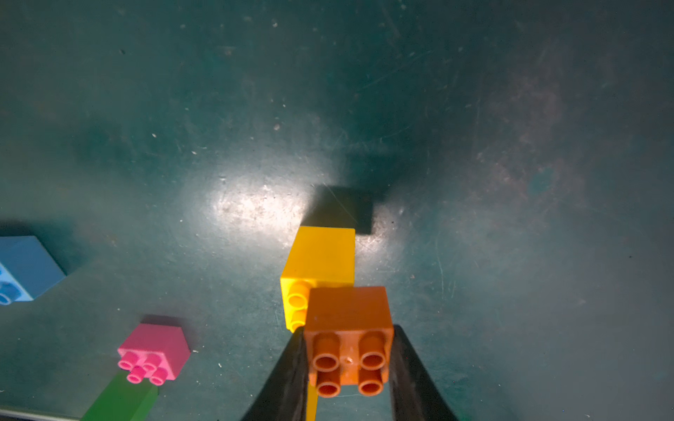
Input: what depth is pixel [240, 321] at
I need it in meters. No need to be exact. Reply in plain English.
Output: The depth is 0.17 m.
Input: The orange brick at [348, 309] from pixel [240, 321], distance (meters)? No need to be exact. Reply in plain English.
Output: About 0.12 m.
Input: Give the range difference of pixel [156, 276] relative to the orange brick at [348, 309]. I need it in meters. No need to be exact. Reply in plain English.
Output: Roughly 0.07 m farther from the camera.
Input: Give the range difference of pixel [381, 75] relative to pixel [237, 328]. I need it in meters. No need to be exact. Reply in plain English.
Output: Estimated -0.08 m.
